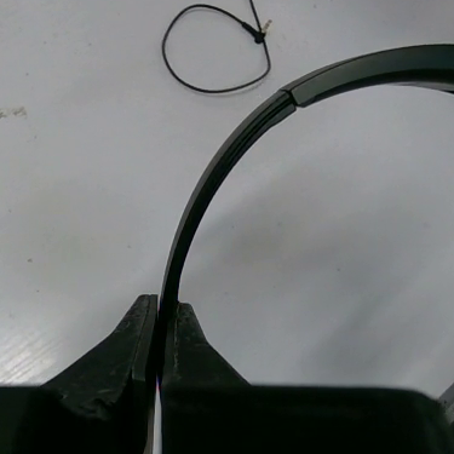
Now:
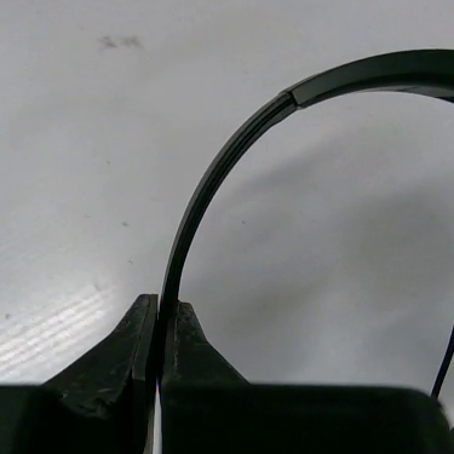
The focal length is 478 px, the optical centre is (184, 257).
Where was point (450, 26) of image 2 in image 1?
[273, 82]
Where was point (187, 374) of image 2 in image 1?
on the gripper
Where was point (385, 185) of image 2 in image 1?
[240, 207]
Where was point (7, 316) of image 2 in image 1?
out of view
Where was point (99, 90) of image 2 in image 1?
out of view
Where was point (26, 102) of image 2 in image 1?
out of view
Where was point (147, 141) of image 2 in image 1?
[42, 191]
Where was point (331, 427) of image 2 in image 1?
on the gripper
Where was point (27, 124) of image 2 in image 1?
out of view
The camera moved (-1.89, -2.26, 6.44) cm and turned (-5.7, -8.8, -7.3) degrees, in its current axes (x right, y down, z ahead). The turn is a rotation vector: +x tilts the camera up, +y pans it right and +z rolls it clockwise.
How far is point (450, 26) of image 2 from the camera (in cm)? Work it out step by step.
In image 1: (273, 82)
Lens distortion: too large to triangulate
Depth ≈ 31.8 cm
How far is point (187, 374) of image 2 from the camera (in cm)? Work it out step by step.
In image 1: it moves with the camera, so can't triangulate
Depth ≈ 8.7 cm
